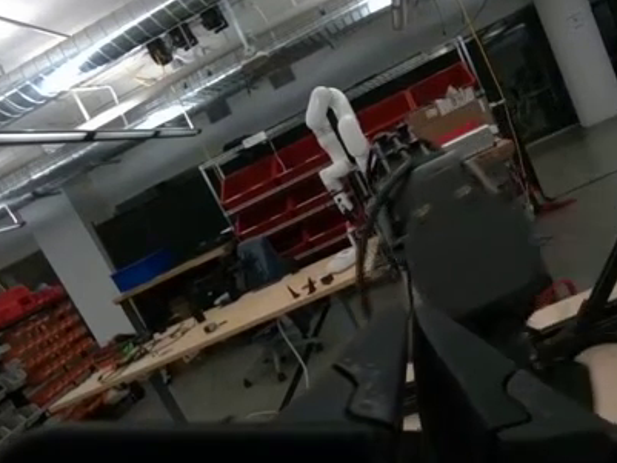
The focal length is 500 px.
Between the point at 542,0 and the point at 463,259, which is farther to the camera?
the point at 542,0

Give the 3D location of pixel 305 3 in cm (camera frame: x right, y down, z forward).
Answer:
(-1.7, -205.3, 457.0)

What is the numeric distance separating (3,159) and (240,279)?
309.8 centimetres

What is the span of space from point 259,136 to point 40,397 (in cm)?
288.0

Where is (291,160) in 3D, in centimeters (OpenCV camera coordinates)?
(-14.8, -67.3, 483.4)

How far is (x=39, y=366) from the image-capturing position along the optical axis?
174.10 inches

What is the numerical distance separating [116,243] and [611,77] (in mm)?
5336

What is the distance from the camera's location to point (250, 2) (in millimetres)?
4649

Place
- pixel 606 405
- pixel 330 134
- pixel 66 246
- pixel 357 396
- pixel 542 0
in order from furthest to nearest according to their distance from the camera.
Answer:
pixel 66 246, pixel 542 0, pixel 330 134, pixel 606 405, pixel 357 396

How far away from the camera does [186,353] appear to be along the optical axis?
2481mm

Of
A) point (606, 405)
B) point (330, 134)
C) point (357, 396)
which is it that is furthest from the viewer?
point (330, 134)

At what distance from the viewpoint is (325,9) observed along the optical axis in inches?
180.37

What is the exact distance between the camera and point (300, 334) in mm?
3659

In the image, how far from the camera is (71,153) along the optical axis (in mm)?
5155

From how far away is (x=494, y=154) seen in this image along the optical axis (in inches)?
90.61

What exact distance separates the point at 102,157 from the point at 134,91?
0.822 meters

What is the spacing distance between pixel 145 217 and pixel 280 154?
153.8 centimetres

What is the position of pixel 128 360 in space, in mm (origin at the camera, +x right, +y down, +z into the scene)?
(-983, 715, 2867)

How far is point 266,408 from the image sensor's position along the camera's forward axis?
10.500 ft

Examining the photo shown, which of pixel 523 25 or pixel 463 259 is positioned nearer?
pixel 463 259

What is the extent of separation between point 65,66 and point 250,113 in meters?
1.703

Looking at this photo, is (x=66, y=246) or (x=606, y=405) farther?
(x=66, y=246)

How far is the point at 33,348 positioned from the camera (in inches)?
176.91
